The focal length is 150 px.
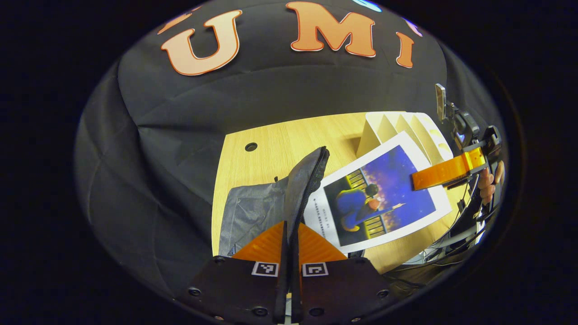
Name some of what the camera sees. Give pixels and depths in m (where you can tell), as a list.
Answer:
- pale bookshelf (406, 128)
- wooden table (271, 149): 0.587 m
- book (377, 198)

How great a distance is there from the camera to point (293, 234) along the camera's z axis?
10.8cm

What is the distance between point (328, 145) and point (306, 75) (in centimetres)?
34.0

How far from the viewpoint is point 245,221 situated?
0.35 metres

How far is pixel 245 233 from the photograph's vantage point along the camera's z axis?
12.78 inches

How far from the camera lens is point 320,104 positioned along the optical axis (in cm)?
61.2

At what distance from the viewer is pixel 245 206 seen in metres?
0.38

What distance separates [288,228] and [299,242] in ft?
0.07

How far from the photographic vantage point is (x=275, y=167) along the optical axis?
52.6 cm

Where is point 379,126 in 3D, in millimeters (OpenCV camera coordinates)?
(325, -162, 426)

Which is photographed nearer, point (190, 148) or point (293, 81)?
point (293, 81)

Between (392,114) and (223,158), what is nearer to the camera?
(392,114)

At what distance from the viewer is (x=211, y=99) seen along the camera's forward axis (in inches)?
19.14

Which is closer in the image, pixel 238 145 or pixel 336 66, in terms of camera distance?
pixel 336 66

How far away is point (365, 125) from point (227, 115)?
56.6cm

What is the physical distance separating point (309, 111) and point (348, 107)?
21.7 cm

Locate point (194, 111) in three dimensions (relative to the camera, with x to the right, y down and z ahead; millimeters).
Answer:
(-425, -279, 510)

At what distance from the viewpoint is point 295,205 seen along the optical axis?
0.13 metres
